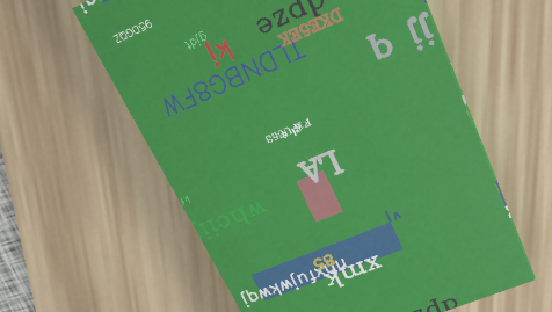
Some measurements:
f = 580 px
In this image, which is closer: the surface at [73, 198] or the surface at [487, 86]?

the surface at [487, 86]

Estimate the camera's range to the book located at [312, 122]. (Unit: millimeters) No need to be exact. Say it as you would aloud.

two hundred forty-seven millimetres

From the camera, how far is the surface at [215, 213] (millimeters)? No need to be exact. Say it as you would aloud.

two hundred sixty-six millimetres

